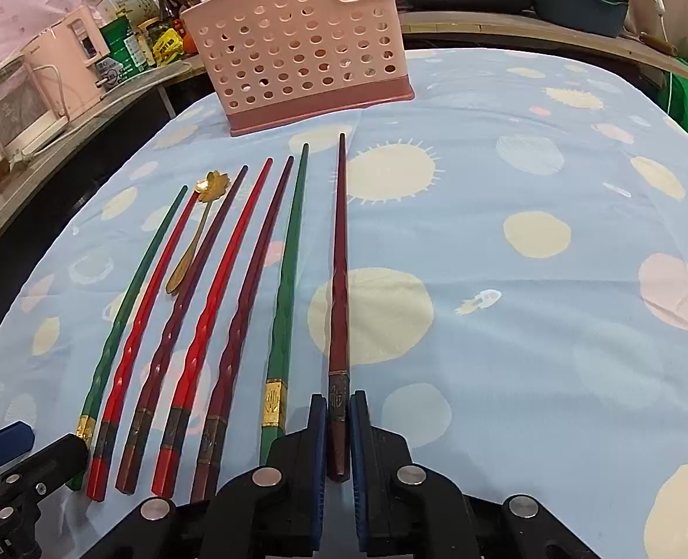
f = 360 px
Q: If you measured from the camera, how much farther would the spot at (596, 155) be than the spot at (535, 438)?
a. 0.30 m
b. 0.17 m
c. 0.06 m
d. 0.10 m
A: d
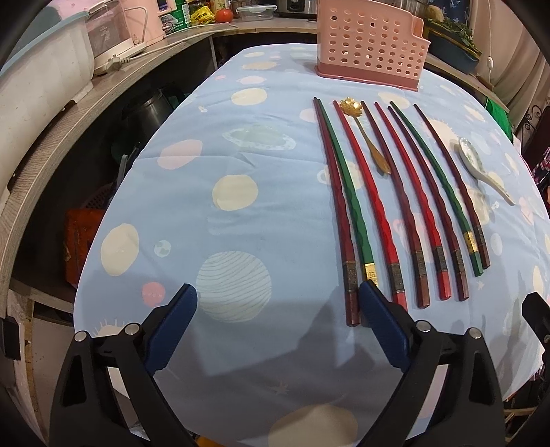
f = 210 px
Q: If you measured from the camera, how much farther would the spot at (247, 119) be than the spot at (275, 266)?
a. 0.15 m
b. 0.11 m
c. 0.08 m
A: c
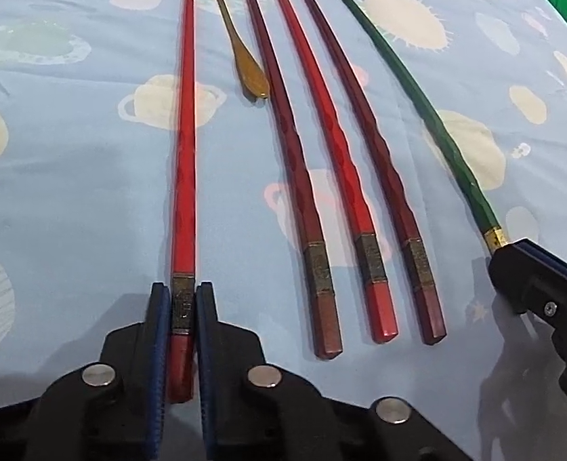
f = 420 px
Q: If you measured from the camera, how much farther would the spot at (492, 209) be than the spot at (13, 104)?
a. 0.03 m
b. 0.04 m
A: b
